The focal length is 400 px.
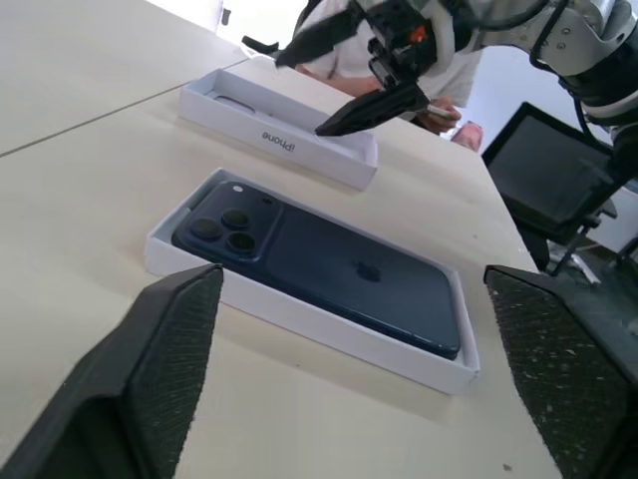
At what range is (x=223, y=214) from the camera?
0.735 ft

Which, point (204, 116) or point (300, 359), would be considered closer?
point (300, 359)

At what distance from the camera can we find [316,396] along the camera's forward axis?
0.183 metres

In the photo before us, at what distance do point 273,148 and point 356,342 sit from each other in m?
0.227

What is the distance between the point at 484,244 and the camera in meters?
0.411

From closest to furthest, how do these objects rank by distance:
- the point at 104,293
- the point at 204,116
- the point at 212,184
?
the point at 104,293
the point at 212,184
the point at 204,116

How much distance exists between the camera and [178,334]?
0.238ft

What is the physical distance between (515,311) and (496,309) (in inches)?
0.46

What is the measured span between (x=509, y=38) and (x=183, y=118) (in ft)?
0.924

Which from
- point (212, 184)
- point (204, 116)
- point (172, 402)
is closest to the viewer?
point (172, 402)

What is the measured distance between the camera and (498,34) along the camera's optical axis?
28.9 centimetres

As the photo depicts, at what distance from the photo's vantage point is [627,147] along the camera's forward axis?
32.3cm

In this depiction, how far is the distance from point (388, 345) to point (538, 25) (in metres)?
0.261

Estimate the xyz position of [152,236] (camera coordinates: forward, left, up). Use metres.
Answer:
(0.192, 0.082, 0.003)

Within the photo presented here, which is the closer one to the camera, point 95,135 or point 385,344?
point 385,344

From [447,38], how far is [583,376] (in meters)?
0.277

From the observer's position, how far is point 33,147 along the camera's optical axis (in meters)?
0.240

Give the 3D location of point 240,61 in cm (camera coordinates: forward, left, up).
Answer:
(59.4, 12.0, 27.7)

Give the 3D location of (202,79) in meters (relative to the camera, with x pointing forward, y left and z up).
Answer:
(0.369, 0.110, 0.155)

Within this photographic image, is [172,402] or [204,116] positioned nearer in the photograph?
[172,402]

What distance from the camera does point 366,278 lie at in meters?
0.230

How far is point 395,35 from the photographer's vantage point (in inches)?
10.95

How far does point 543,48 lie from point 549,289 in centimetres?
29.7
